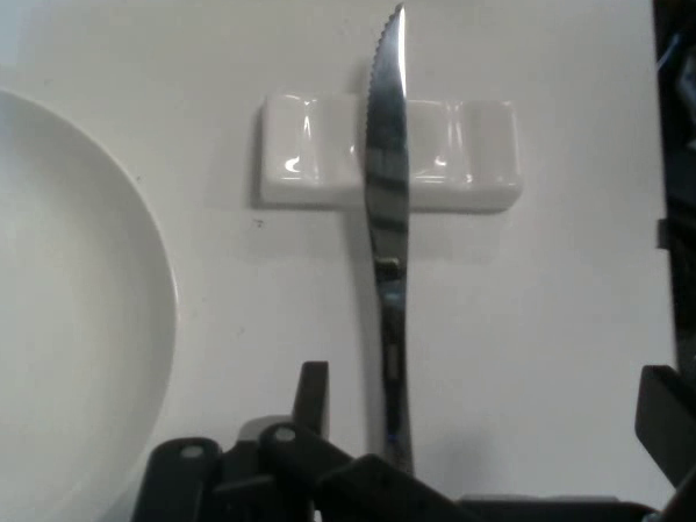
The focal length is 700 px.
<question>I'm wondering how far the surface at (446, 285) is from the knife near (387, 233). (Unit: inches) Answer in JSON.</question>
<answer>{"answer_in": 1.3}</answer>
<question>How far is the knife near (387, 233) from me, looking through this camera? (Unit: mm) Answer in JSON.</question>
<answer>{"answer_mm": 265}</answer>
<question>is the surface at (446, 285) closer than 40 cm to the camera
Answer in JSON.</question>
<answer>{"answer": true}</answer>
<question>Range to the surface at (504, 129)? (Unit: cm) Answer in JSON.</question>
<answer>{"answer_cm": 27.5}</answer>
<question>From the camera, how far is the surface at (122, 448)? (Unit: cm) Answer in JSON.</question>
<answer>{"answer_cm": 23.7}</answer>
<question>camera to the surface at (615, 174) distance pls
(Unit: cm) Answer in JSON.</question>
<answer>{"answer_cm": 28.9}</answer>
